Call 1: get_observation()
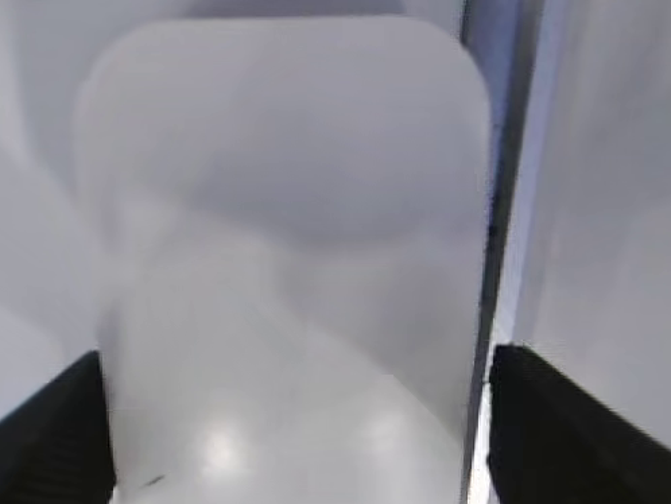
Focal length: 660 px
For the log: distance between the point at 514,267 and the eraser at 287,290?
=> Roughly 7.3 cm.
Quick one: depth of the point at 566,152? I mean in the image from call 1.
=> Roughly 15.3 cm.
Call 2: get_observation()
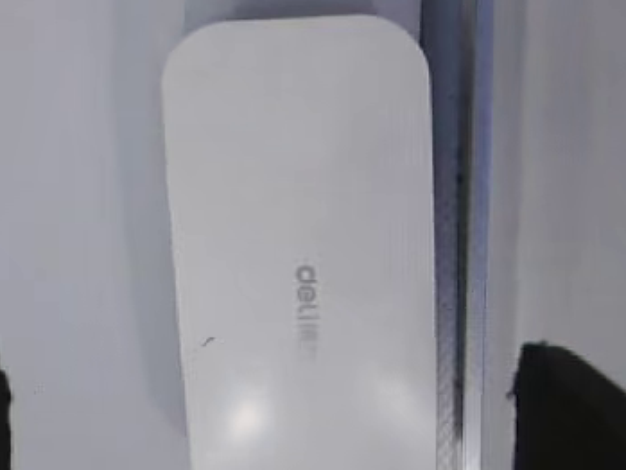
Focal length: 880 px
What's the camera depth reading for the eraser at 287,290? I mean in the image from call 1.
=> Roughly 11.3 cm from the viewpoint.
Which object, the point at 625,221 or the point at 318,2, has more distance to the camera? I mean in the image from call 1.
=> The point at 625,221 sits farther back.
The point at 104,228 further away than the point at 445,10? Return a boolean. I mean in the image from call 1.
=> False
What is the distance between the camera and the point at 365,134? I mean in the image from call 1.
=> 10.8 cm or so.
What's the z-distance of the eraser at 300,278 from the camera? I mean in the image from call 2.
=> It's about 22.0 cm away.
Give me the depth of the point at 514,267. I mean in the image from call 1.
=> Estimated at 16.4 cm.
